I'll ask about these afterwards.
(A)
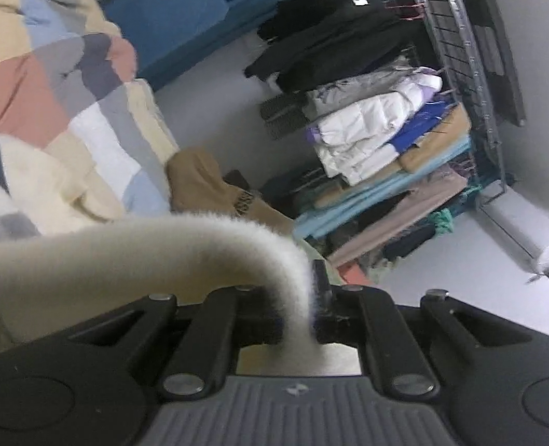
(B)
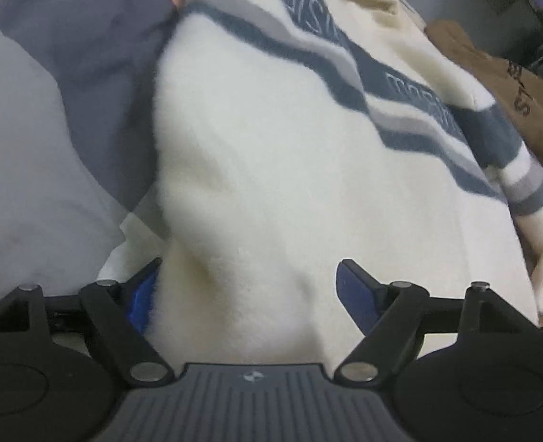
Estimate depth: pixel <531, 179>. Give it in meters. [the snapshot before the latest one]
roughly 2.48m
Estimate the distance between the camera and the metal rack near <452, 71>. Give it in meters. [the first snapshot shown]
roughly 2.20m
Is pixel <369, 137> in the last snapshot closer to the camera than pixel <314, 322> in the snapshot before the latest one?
no
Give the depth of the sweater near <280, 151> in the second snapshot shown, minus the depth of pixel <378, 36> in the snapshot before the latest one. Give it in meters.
-1.33m
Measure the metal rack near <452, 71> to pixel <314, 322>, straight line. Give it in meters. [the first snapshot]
roughly 2.60m
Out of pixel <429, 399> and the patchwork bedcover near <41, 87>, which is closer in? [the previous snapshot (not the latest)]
pixel <429, 399>
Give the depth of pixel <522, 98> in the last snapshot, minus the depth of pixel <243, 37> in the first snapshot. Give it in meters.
-1.76m
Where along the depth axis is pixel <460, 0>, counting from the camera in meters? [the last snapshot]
roughly 1.66m
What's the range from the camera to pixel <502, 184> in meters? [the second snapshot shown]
roughly 0.42m
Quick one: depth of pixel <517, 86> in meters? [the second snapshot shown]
roughly 0.52m
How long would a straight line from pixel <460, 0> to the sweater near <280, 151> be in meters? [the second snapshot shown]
roughly 2.28m
